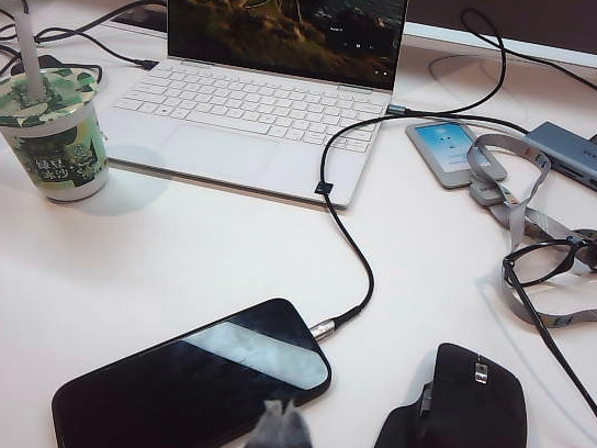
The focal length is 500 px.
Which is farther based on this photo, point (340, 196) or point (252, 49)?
point (252, 49)

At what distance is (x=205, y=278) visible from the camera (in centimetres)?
40.0

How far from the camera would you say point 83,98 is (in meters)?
0.420

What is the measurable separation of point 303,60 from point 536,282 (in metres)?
0.381

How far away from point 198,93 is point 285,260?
0.920 feet

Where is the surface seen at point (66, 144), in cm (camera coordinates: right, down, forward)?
(-19.1, -6.6, 42.4)

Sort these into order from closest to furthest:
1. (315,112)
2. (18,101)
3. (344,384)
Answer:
(344,384)
(18,101)
(315,112)

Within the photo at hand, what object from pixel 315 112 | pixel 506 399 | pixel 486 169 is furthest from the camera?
pixel 315 112

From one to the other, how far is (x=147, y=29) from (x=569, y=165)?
1.973 ft

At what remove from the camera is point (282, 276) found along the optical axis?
39.9 centimetres

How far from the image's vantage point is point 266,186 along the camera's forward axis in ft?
1.546

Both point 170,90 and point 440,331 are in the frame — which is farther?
point 170,90

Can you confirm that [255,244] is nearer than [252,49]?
Yes

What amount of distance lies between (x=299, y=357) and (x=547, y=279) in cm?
20.5

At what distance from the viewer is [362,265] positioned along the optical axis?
1.331ft

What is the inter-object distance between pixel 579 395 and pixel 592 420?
16 millimetres

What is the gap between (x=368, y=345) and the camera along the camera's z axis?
352 millimetres

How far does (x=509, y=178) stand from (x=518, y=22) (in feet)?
0.917

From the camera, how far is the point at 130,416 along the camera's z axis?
0.310m

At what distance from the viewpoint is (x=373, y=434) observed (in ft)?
1.005

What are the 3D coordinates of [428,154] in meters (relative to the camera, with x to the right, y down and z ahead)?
(0.133, -0.071, 0.505)

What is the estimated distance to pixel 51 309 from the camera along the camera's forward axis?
38.4 centimetres

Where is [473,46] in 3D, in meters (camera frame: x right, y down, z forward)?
(0.247, -0.250, 0.694)
